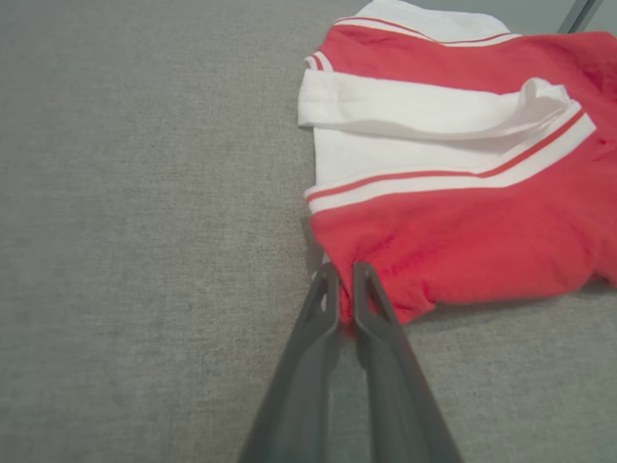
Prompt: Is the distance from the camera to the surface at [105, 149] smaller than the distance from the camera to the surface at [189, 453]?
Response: Nope.

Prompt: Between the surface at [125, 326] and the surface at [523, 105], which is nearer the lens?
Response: The surface at [125, 326].

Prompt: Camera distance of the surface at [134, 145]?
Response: 15.8 cm.

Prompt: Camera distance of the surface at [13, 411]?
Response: 9.8 cm.

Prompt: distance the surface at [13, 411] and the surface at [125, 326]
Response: 3.6 cm.

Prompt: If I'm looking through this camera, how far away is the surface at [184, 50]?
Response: 21.1 cm.

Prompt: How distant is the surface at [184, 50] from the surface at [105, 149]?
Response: 9.2 cm.

